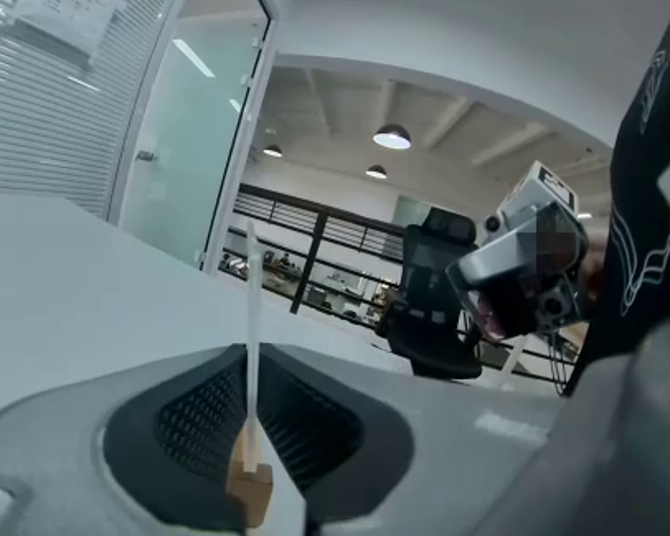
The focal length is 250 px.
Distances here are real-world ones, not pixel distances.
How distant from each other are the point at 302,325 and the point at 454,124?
18.253 ft

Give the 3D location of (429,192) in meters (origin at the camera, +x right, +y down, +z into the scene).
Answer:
(2.361, -1.751, 6.011)

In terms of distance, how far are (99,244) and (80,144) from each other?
562 millimetres

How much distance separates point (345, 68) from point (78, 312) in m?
2.25

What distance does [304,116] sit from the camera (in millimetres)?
5237

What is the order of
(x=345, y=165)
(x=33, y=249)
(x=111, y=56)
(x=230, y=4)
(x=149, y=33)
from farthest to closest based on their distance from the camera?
(x=345, y=165) > (x=230, y=4) > (x=149, y=33) > (x=111, y=56) > (x=33, y=249)

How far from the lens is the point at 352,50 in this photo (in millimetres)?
1518

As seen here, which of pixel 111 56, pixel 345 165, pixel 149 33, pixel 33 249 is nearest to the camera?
pixel 33 249

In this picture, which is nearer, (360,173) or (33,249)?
(33,249)

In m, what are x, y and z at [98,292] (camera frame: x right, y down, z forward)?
(-0.286, 0.045, 0.222)

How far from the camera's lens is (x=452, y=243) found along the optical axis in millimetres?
1628

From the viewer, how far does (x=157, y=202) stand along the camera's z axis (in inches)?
63.73

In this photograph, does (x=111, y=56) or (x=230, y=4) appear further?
(x=230, y=4)

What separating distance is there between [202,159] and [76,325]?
178.7 cm

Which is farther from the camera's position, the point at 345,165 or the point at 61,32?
the point at 345,165

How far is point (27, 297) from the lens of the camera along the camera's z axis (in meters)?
0.14

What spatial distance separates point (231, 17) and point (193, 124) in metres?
0.98

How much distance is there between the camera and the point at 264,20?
128.9cm

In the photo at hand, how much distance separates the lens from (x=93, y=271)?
25.1 centimetres

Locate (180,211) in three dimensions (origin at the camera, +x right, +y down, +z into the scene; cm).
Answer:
(-118.0, -41.6, 163.7)

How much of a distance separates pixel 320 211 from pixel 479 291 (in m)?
1.74

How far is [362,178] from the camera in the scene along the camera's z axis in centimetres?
586.2

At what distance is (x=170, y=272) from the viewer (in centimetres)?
36.9
